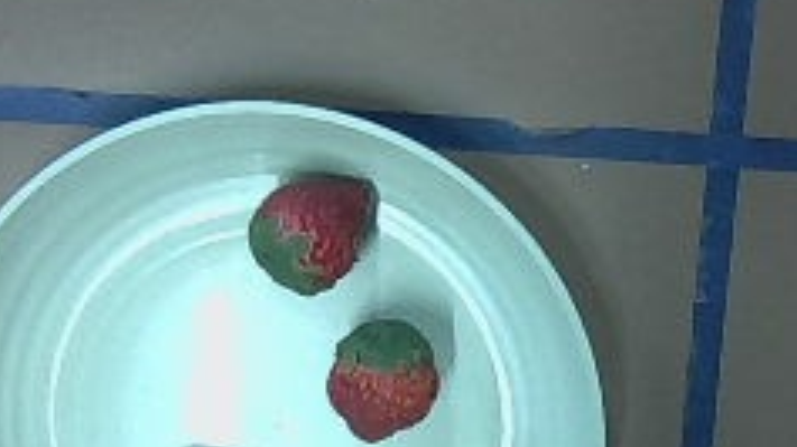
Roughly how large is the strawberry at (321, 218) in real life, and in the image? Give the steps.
Real span ≈ 3.7 cm
Edges: (269, 272), (361, 179)
Span in pixels = √((361 - 269)² + (272 - 179)²) = 131 px
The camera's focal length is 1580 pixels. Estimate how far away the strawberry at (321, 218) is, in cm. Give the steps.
Distance = focal length · real span / span in pixels = 1580 · 3.7 / 131 = 44.6 cm
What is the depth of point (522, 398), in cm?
47.1
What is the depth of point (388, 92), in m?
0.461
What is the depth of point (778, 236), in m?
0.475
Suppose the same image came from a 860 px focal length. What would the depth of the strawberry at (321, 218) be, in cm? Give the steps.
Distance = focal length · real span / span in pixels = 860 · 3.7 / 131 = 24.3 cm
